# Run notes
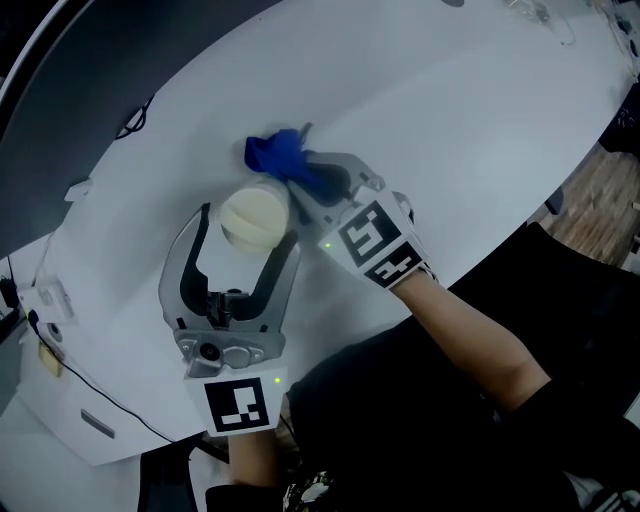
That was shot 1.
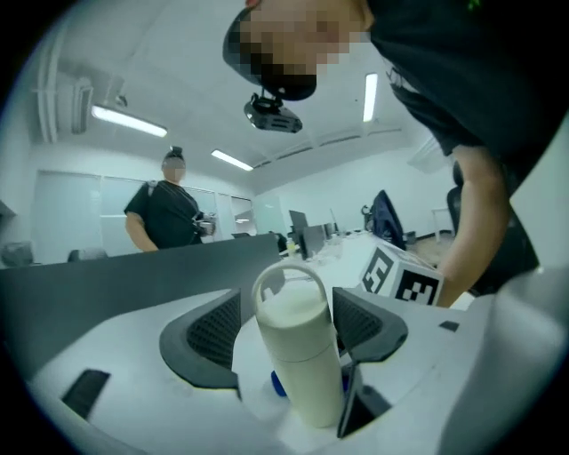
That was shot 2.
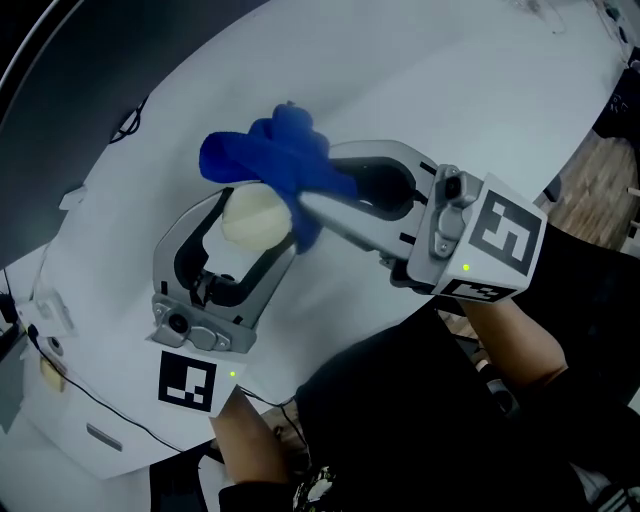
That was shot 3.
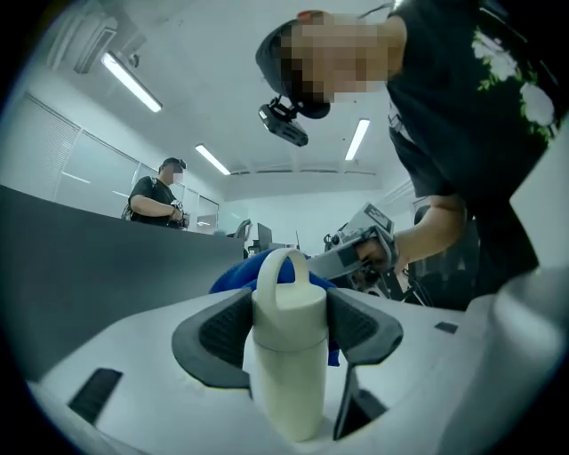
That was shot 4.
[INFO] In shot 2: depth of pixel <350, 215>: 3.18 meters
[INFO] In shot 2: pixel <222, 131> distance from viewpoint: 2.38 meters
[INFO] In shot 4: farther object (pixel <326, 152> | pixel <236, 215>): pixel <236, 215>
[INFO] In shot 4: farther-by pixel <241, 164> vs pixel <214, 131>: 1.32 meters
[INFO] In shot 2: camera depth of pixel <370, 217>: 1.90 meters
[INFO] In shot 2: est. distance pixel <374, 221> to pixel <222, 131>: 3.26 meters
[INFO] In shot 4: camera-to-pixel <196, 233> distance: 0.30 meters
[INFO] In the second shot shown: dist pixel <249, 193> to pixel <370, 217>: 3.31 meters
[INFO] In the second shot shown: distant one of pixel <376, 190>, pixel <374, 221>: pixel <376, 190>
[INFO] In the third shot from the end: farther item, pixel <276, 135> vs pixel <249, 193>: pixel <249, 193>
